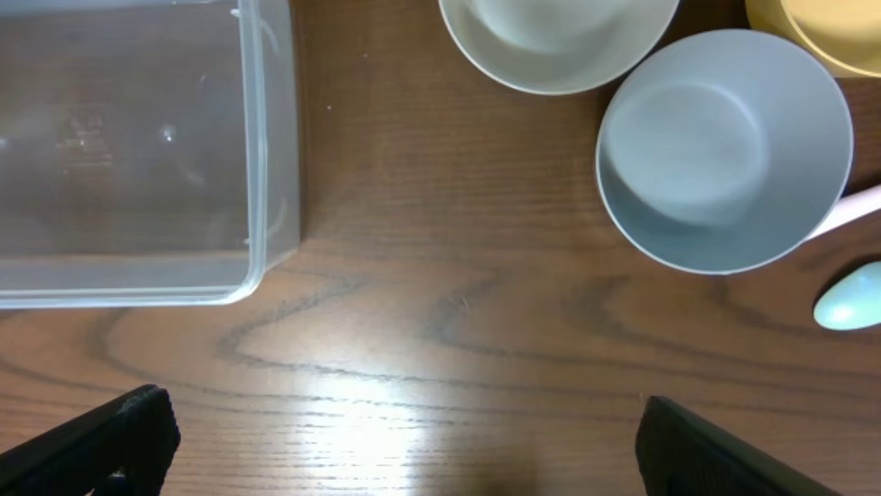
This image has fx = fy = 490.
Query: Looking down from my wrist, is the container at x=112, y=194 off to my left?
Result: yep
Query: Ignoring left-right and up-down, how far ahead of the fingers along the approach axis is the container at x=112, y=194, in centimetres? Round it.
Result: 23 centimetres
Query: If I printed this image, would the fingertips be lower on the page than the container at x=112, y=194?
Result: yep
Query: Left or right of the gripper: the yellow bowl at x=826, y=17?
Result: right
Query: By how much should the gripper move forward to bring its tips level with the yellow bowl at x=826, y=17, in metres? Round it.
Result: 0.23 metres
